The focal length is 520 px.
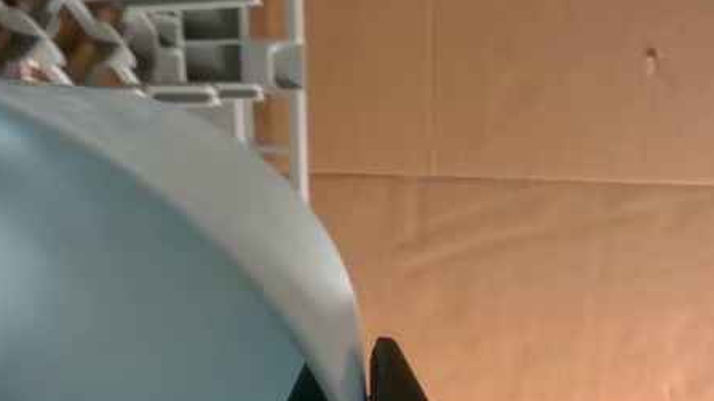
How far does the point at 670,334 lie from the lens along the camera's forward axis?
50.1cm

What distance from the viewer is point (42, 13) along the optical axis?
23.3 centimetres

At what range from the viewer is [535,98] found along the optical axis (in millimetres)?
483

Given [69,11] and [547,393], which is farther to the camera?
[547,393]

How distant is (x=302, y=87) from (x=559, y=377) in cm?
40.7

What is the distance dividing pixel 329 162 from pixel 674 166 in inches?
12.91

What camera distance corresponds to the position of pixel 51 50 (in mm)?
231

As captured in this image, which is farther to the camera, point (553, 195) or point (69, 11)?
point (553, 195)

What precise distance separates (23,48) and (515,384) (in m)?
0.523

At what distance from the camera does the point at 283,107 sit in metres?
0.349

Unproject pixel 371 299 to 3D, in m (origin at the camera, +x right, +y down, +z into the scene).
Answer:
(0.016, 0.108, 0.569)

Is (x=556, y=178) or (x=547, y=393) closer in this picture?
(x=556, y=178)

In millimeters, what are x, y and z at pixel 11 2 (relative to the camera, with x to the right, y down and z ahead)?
(-151, -87, 224)

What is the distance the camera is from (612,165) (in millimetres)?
479

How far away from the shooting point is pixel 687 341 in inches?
19.62

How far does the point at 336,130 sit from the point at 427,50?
121mm

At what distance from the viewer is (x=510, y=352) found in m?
0.545
